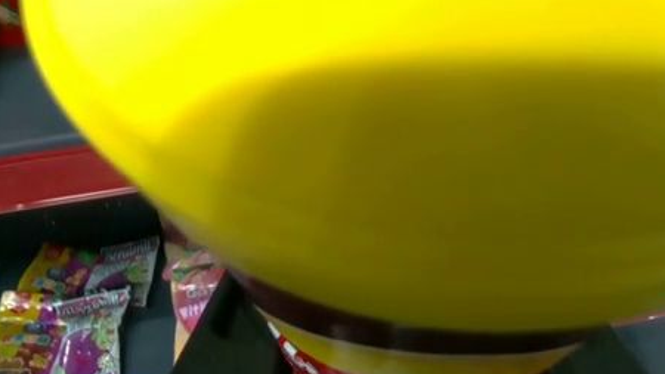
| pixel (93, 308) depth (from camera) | 27.4 in |
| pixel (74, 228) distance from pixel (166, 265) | 7.0 in |
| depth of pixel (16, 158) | 13.9 in |
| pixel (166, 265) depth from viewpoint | 30.1 in |
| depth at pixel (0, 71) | 17.4 in |
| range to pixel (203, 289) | 27.0 in |
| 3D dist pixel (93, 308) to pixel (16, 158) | 16.3 in |
